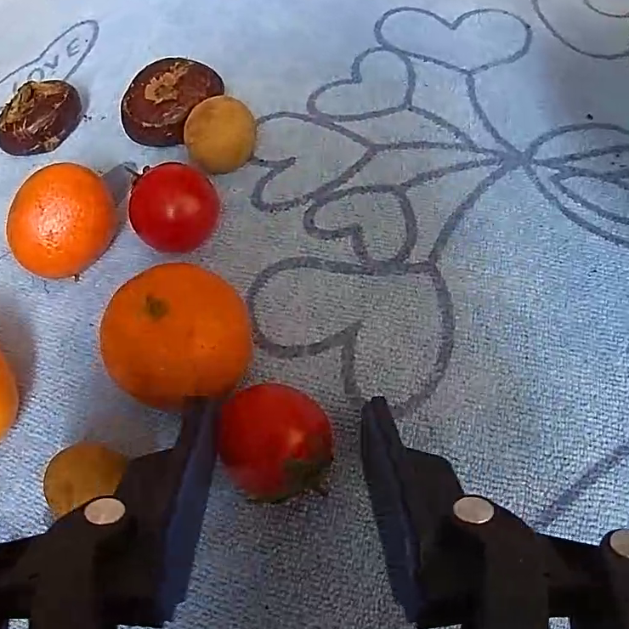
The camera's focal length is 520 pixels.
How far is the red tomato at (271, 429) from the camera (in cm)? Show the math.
True size ≈ 2.7 cm
Opposite edges: (257, 384), (293, 497)
Apparent size = √((293 - 257)² + (497 - 384)²) = 119 px
Depth = focal length · true size / apparent size = 520 · 2.7 / 119 = 11.8 cm
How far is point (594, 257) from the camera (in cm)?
14.6
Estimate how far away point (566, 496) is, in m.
0.110
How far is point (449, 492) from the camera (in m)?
0.085
